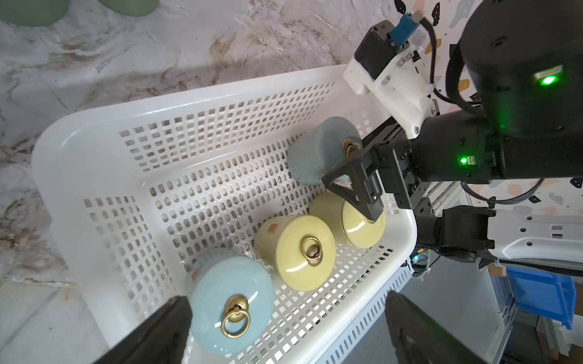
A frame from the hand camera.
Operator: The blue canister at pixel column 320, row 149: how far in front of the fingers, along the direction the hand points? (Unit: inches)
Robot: about 7.1 in
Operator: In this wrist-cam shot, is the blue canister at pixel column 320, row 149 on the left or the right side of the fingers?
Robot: right
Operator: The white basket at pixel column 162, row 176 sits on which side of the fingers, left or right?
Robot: left
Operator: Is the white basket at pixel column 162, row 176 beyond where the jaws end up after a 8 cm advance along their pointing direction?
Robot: yes
